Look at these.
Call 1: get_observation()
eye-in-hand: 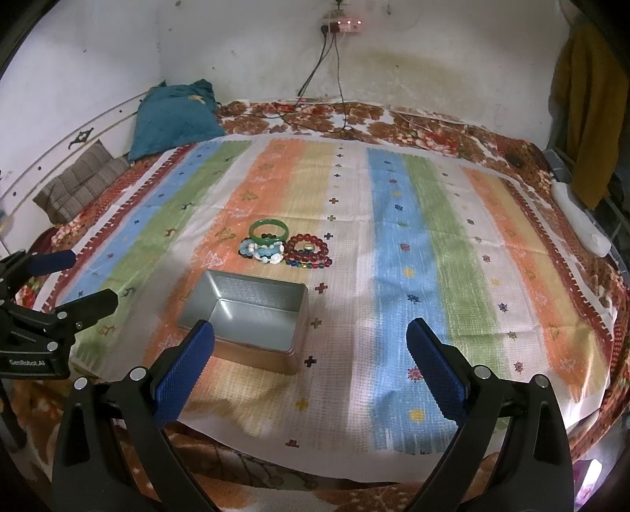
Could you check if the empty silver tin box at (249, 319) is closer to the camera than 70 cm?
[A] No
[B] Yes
[B] Yes
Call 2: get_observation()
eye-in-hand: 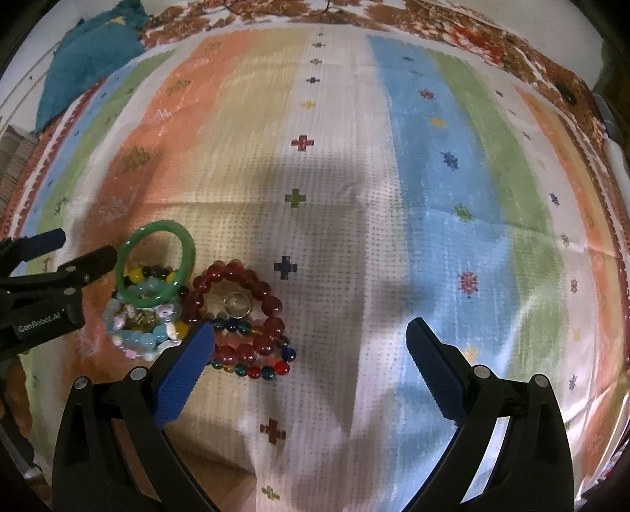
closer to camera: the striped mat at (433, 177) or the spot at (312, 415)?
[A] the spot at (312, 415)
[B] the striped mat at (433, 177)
[A] the spot at (312, 415)
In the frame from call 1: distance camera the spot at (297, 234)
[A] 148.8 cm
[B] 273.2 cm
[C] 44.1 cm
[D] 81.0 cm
[C] 44.1 cm
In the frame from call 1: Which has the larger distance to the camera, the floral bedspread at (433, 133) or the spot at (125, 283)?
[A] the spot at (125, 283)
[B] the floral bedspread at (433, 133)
[B] the floral bedspread at (433, 133)
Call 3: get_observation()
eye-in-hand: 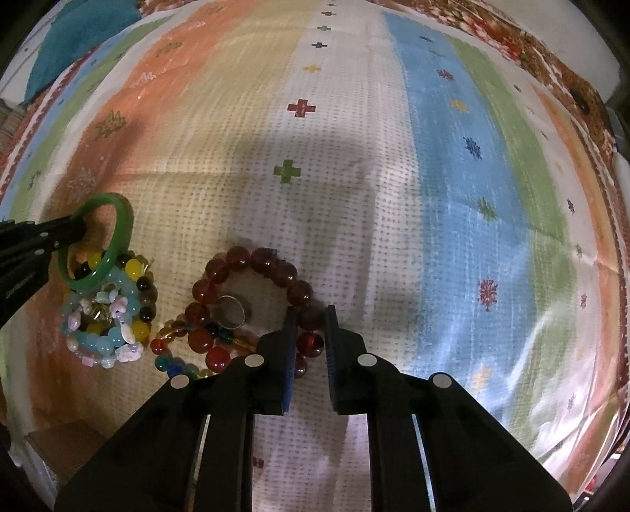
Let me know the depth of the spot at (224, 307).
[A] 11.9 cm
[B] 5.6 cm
[A] 11.9 cm
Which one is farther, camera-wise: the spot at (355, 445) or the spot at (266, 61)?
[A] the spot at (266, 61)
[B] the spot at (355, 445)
[A] the spot at (266, 61)
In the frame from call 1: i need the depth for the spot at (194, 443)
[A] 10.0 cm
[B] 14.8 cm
[B] 14.8 cm
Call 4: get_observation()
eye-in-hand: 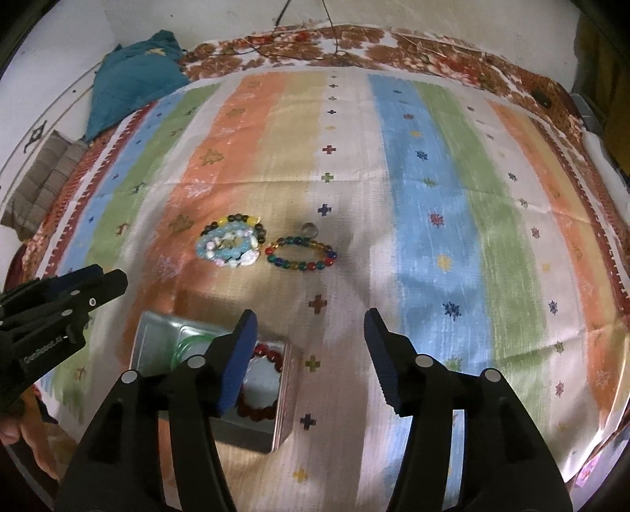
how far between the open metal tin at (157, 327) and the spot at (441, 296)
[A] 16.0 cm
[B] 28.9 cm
[B] 28.9 cm
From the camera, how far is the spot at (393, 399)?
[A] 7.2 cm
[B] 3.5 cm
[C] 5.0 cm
[A] 7.2 cm
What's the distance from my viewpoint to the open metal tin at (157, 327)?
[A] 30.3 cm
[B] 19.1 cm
[B] 19.1 cm
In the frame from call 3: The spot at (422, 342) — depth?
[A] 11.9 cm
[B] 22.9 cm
[A] 11.9 cm
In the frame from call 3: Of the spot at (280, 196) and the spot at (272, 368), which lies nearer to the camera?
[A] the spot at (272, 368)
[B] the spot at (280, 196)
[A] the spot at (272, 368)
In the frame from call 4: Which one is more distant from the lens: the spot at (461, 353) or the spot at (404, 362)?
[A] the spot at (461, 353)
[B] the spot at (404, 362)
[A] the spot at (461, 353)
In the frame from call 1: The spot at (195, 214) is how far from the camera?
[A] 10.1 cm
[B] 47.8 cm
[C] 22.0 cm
[B] 47.8 cm
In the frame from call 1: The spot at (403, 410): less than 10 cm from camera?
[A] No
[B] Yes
[A] No
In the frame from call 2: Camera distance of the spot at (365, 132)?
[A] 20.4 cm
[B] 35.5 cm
[A] 20.4 cm
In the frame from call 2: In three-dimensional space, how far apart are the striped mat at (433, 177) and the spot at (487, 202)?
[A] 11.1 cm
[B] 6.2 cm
[B] 6.2 cm
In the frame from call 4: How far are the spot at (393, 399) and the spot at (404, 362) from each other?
1.5 cm
